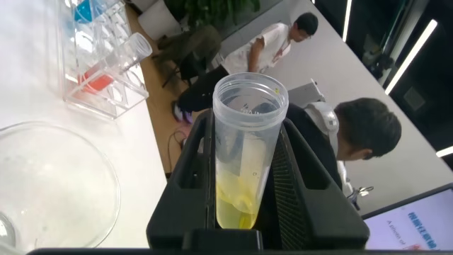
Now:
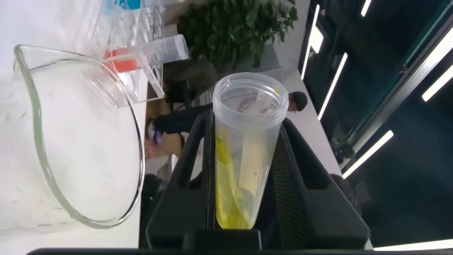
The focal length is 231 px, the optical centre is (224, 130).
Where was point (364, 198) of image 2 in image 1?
[417, 104]
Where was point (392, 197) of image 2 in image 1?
[450, 93]
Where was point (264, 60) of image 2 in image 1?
[263, 0]
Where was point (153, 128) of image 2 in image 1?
[179, 110]
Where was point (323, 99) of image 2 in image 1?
[343, 14]
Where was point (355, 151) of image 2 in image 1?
[395, 59]
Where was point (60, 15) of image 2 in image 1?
[24, 62]
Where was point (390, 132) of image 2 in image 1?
[432, 22]
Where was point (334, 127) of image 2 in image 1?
[364, 40]
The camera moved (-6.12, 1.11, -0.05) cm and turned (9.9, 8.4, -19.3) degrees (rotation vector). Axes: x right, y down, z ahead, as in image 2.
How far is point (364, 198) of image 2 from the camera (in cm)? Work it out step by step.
Same point in image 1: (417, 104)
Lens distortion: small
Corrected for the turn = (417, 104) rotated by (-9.9, -8.4, 19.3) degrees = (360, 198)
Shift in x = 360 − 364 = -4 px, too small to triangulate
Depth by eye ≈ 431.7 cm
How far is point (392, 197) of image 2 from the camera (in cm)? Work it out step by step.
Same point in image 1: (450, 93)
Lens distortion: small
Corrected for the turn = (450, 93) rotated by (-9.9, -8.4, 19.3) degrees = (388, 198)
Shift in x = 388 − 392 = -4 px, too small to triangulate
Depth by eye ≈ 370.6 cm
